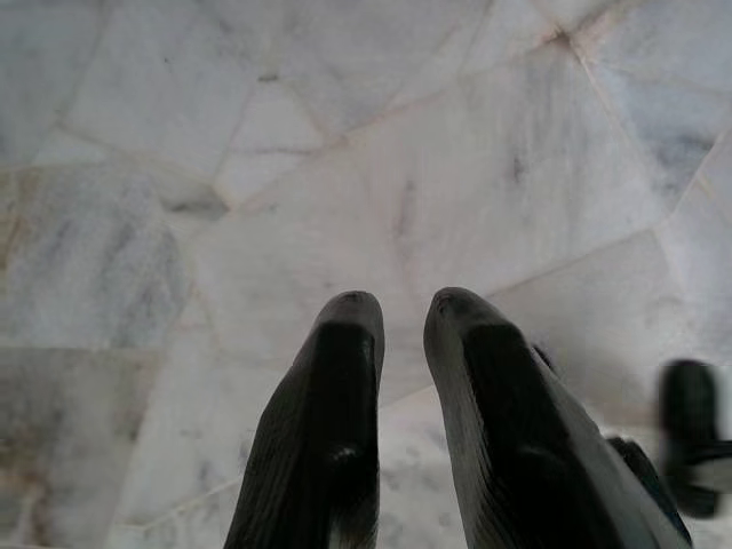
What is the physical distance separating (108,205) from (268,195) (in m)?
0.310

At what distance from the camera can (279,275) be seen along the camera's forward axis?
742 mm

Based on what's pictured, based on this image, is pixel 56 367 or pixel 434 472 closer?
pixel 434 472

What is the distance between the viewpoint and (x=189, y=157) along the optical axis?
2.645 ft

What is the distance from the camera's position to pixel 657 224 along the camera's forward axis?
0.653 meters

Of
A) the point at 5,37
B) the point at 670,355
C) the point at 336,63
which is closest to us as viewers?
the point at 670,355

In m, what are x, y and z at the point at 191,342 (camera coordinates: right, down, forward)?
(-0.297, 0.111, 0.761)

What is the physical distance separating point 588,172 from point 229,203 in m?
0.565

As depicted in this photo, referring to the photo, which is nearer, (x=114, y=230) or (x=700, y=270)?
(x=700, y=270)

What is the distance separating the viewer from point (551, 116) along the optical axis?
69.2 cm

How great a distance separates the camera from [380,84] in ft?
2.432

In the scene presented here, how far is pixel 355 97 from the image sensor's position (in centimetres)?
74.7

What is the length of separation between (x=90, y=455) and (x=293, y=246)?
519 mm

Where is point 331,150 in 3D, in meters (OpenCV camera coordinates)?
(-0.065, -0.201, 0.745)

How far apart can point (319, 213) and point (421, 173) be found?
172 mm

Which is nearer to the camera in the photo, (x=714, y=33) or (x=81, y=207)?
(x=714, y=33)

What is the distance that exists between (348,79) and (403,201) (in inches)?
8.93

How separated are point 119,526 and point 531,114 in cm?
94.9

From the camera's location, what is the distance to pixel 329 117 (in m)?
0.752

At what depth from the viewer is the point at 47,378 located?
825mm

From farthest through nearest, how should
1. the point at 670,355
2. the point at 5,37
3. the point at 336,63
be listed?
the point at 5,37, the point at 336,63, the point at 670,355

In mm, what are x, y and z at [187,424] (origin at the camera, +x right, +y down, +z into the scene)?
(-304, 246, 758)

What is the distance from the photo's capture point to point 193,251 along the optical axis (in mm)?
775
